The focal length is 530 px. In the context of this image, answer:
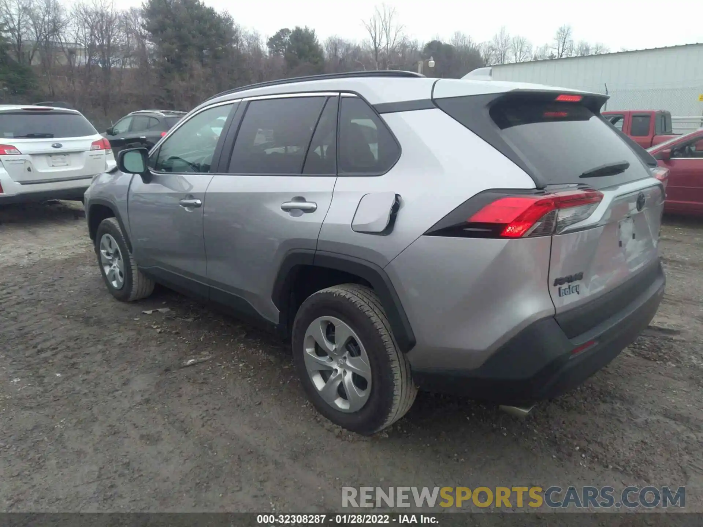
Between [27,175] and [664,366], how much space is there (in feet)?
25.3

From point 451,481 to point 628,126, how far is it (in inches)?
502

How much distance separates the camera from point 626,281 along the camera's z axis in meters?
2.53

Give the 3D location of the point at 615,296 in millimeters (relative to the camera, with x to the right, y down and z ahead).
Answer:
(1218, 155, 2439)

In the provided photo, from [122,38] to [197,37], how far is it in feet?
15.2

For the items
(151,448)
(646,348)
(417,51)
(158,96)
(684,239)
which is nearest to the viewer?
(151,448)

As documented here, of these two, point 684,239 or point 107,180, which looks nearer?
point 107,180

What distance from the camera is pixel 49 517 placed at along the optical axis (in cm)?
229

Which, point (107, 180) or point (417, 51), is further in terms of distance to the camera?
point (417, 51)

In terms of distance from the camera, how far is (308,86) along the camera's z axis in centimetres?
302

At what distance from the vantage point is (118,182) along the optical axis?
14.3ft

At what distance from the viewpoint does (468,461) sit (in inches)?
103

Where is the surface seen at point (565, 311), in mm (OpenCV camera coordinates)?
(882, 198, 2178)

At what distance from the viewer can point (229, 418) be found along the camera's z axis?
298 cm

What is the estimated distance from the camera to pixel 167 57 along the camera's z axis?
33875mm

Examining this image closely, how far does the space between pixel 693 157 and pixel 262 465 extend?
24.8ft

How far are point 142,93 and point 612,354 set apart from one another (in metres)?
34.4

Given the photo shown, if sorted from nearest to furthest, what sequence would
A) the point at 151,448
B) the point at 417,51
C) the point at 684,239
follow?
the point at 151,448, the point at 684,239, the point at 417,51

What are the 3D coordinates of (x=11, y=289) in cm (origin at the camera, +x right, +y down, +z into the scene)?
(-331, 25, 514)

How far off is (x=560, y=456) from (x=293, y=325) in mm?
1550

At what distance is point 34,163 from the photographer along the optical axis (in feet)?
23.9

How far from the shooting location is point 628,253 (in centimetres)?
253

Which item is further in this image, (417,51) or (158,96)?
(417,51)
